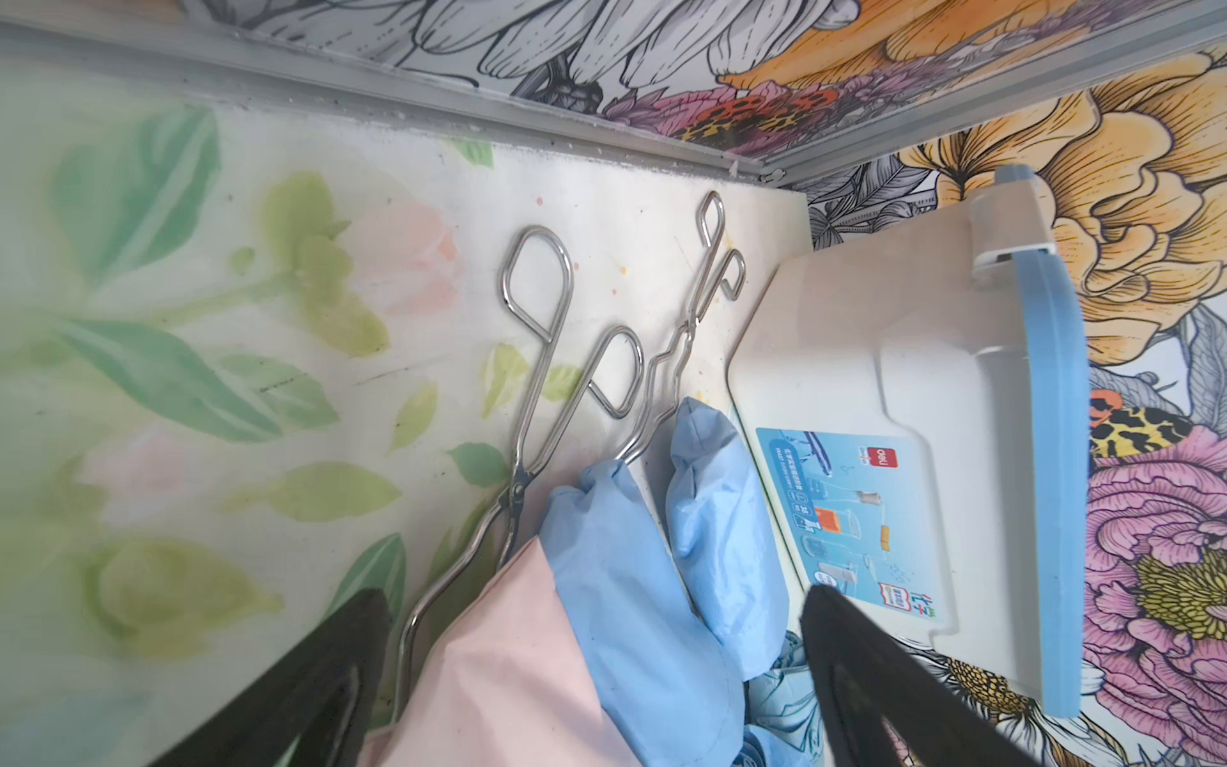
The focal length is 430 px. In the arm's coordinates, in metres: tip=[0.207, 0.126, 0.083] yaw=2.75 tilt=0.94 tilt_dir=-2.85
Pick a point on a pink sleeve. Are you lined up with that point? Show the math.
Pink sleeve: pixel (490, 663)
Spot straight below the gripper: (431, 536)
Error right in the picture ≈ 0.000 m
Error up in the picture ≈ -0.027 m
Picture right, in the arm's axes = (cos(yaw), sin(yaw)) = (cos(2.75), sin(2.75)) = (-0.924, 0.382)
Picture up, in the arm's axes = (-sin(yaw), cos(yaw)) = (-0.382, -0.924)
Move = error right × picture right + error up × picture up = 0.000 × (-0.924, 0.382) + (-0.027) × (-0.382, -0.924) = (0.010, 0.025) m
Target = tip + move = (0.207, 0.126) + (0.010, 0.025) = (0.217, 0.151) m
Length of the move = √(0.010² + 0.025²) = 0.027 m
Lined up (within 0.02 m)? 0.027 ≥ 0.02, so no
